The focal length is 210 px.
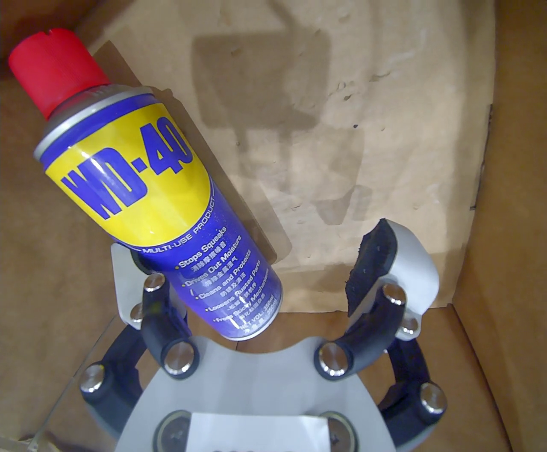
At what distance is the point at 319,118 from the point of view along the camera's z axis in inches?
4.15

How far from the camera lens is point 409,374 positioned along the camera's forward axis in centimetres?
6.6

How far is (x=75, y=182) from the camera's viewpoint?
3.05 inches

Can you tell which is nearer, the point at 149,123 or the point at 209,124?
the point at 149,123

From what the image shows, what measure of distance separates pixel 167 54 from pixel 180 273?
0.11 m

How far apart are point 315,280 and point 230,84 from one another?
164 mm

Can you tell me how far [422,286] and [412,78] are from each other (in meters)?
0.09

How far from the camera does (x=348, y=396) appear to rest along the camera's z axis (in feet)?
0.17

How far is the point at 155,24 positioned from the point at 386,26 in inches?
4.11

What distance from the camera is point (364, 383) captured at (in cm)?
16.2

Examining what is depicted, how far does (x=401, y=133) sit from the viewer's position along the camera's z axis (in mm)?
103

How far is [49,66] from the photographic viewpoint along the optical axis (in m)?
0.07

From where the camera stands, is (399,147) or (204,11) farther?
(399,147)

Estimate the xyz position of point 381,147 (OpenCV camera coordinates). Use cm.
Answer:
(6.4, -3.9, 10.9)

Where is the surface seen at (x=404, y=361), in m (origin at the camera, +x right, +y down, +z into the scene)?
(0.051, 0.051, 0.069)

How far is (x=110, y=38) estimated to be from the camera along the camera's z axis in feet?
0.32

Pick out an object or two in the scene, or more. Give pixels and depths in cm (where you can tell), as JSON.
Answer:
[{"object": "red cap", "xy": [56, 72], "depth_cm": 7.4}, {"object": "cardboard box", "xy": [509, 192]}, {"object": "spray can", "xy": [172, 205], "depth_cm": 9.1}]

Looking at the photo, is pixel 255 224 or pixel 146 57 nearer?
pixel 146 57
